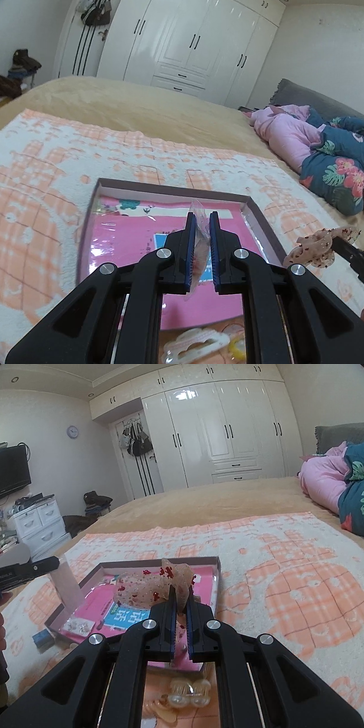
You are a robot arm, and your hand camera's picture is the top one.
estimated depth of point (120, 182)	30cm.
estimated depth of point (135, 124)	61cm.
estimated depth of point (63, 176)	30cm.
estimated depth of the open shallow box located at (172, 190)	33cm.
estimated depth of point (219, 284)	6cm.
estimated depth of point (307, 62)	153cm.
